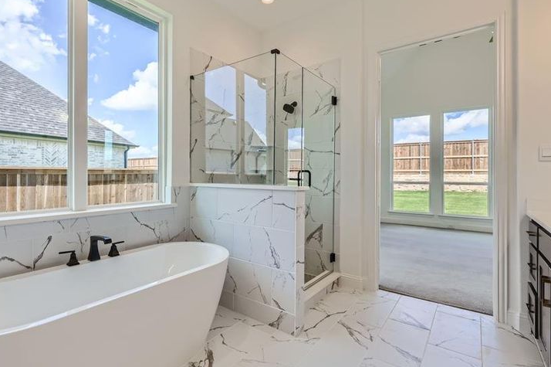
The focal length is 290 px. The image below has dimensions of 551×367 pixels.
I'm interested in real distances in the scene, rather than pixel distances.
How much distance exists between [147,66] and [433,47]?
5835mm

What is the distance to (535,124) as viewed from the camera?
2.18m

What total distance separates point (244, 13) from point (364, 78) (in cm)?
148

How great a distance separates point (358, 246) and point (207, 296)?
168 centimetres

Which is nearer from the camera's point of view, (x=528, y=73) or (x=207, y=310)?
(x=207, y=310)

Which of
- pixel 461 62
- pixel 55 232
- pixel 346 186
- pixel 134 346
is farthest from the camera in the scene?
pixel 461 62

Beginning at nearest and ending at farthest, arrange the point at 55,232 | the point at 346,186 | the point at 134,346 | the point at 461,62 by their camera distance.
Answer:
the point at 134,346, the point at 55,232, the point at 346,186, the point at 461,62

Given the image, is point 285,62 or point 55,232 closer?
point 55,232

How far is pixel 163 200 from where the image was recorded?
2.55m

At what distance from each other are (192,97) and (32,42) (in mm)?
1232

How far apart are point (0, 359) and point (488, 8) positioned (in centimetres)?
357

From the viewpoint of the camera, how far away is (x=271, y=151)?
3.05 metres

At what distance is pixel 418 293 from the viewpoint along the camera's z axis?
9.55 ft

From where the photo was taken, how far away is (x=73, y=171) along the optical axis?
6.46ft

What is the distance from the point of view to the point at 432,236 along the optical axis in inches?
221

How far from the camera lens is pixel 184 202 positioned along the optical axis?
2644mm

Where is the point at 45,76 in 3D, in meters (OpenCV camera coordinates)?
(-1.58, -0.74, 1.84)

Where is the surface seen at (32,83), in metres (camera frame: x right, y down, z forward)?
(-1.62, -0.67, 1.79)

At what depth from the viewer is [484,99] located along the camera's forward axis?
5.75m

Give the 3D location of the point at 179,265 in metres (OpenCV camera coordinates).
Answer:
(-0.77, 0.65, 2.27)

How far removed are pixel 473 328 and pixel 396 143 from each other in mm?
5072

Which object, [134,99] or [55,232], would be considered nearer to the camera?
[55,232]

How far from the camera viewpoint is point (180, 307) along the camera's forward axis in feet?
5.32
